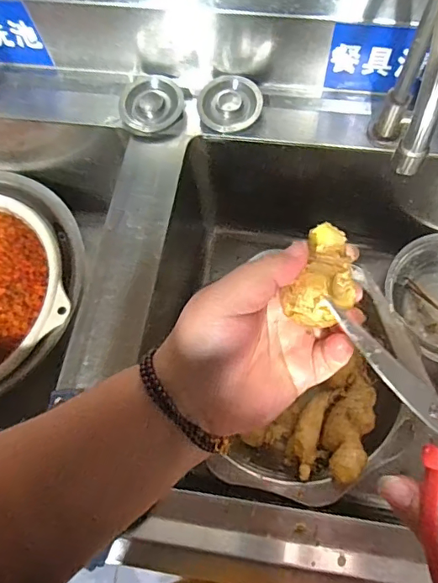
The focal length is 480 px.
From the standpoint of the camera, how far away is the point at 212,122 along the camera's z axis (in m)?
0.60

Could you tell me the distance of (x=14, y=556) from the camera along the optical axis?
266mm

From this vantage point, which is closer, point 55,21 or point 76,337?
point 76,337

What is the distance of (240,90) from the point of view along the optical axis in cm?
59.1

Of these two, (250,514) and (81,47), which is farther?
(81,47)

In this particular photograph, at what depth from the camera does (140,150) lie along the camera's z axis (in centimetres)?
59.7

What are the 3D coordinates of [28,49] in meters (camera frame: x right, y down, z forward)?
(-0.255, -0.324, 0.624)

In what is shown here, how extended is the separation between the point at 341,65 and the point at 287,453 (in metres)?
0.51

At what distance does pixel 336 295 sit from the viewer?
24.0 cm

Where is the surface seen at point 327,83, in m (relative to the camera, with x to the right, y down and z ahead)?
(0.139, -0.267, 0.589)

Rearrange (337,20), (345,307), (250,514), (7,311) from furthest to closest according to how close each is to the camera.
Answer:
(7,311) > (337,20) > (250,514) > (345,307)

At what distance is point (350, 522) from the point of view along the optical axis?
0.43 metres

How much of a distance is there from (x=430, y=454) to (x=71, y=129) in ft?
2.04

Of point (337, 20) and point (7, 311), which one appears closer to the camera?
point (337, 20)

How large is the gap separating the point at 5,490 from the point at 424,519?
0.21 meters

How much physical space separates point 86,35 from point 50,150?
183 mm

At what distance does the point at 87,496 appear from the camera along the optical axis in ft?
0.87

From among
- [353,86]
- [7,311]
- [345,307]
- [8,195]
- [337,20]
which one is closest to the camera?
[345,307]

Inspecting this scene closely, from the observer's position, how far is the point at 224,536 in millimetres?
441

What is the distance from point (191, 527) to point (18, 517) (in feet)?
0.73

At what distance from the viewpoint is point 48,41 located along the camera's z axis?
2.001ft

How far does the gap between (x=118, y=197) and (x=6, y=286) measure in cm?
24.7

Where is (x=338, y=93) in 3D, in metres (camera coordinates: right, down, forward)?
(0.157, -0.260, 0.603)
